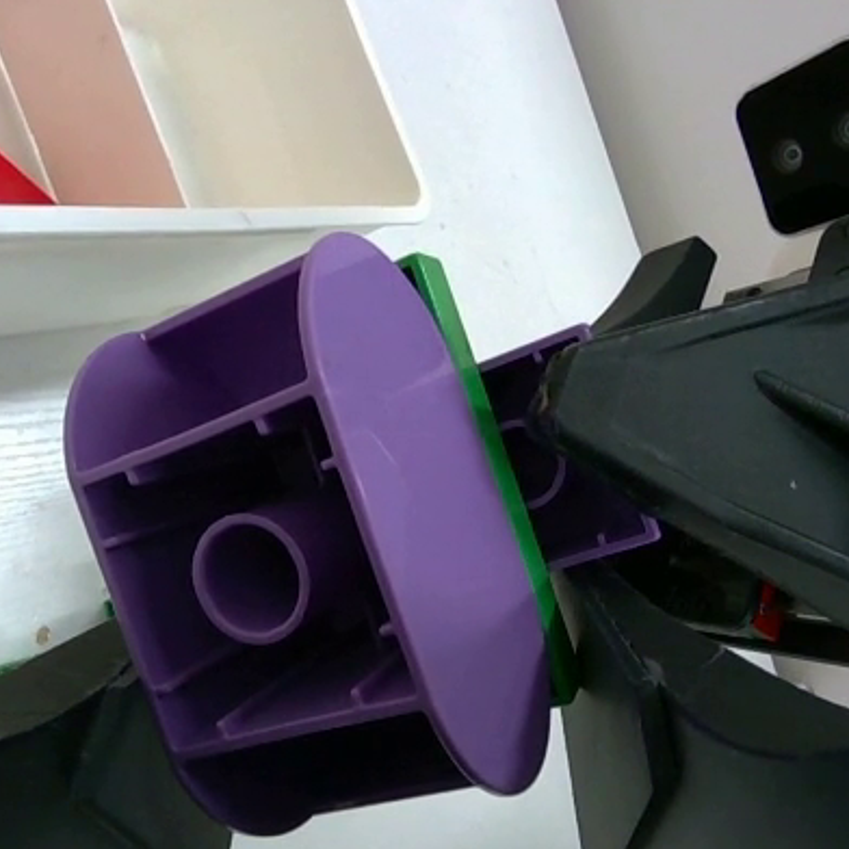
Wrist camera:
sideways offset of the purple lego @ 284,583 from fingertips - 0.013 m to the left
